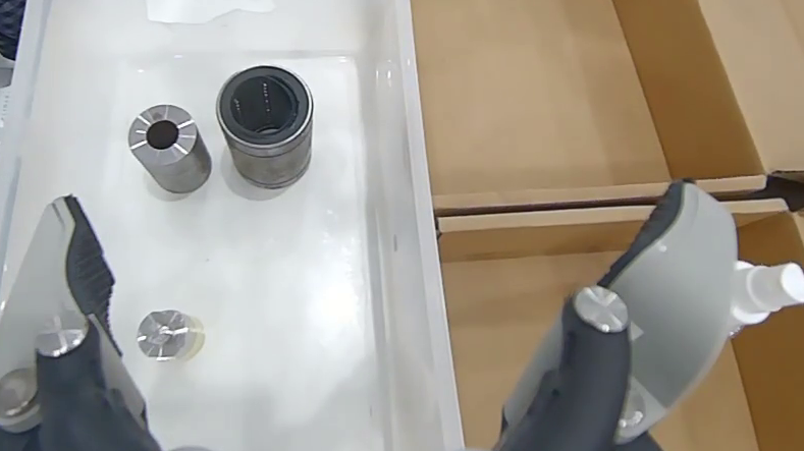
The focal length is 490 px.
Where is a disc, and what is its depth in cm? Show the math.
Pixel: (168, 334)
Opposite edges: (170, 309), (170, 360)
Size in pixels = 360 − 309 = 51 px
True size ≈ 2.5 cm
Distance = focal length × true size ÷ size in pixels = 490 × 2.5 ÷ 51 = 24.0 cm
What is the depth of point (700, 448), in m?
0.281
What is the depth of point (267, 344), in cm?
28.9
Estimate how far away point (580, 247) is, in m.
0.300
